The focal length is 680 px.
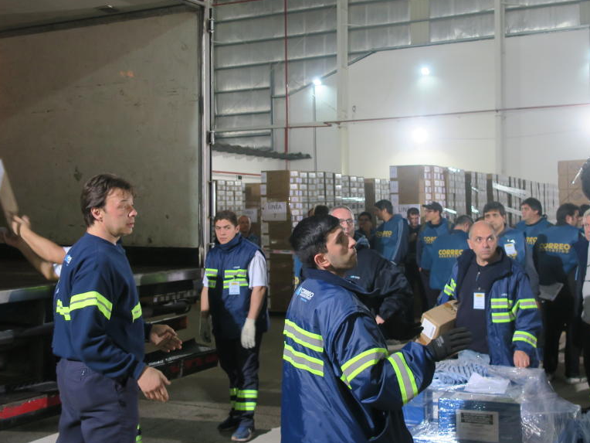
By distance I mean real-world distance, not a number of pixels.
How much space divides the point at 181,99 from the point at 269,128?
1458cm

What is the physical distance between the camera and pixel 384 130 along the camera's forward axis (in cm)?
1857

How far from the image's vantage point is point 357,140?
62.4 ft

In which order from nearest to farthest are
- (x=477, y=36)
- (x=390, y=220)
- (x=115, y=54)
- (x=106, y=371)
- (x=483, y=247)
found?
(x=106, y=371) → (x=483, y=247) → (x=115, y=54) → (x=390, y=220) → (x=477, y=36)

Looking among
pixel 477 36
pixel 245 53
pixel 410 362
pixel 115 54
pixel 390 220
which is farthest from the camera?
pixel 245 53

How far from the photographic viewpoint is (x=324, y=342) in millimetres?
2235

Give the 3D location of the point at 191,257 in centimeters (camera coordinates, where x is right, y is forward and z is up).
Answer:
(-81, 547, -29)

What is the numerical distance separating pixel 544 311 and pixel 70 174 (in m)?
4.57

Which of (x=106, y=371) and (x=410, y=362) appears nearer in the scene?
(x=410, y=362)

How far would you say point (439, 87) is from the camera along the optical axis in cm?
1779

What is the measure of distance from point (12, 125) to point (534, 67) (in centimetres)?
1353

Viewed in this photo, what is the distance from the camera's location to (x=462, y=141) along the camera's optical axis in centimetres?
1748

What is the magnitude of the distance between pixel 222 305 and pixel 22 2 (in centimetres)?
295

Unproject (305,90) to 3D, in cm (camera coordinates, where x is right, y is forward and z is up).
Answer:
(32, 1985, 385)

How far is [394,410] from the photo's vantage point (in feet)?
7.70

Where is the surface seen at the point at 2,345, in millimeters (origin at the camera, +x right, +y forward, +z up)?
(-1626, 3945, -690)

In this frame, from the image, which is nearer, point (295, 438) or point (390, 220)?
point (295, 438)

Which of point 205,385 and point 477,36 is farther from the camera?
point 477,36

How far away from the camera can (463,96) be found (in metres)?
17.5

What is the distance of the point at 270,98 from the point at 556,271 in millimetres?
14963

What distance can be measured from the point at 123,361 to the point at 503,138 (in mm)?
15408

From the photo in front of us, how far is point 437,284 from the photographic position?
7.98 m

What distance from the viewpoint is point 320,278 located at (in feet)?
7.87
